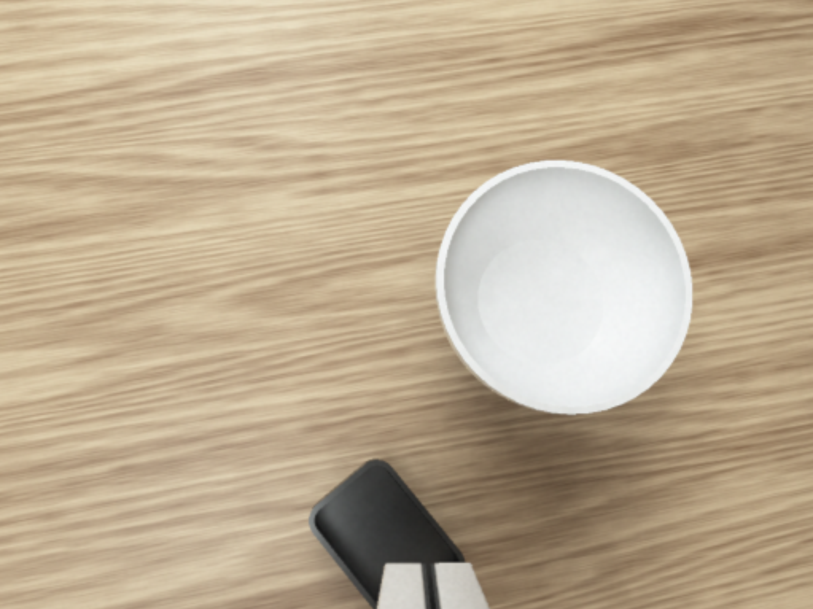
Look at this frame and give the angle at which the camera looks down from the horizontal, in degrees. about 75°
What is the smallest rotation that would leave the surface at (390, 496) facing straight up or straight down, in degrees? about 0°
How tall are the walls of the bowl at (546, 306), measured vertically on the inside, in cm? about 4 centimetres
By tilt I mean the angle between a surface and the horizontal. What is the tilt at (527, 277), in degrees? about 0°
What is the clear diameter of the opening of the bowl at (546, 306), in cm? about 13 centimetres
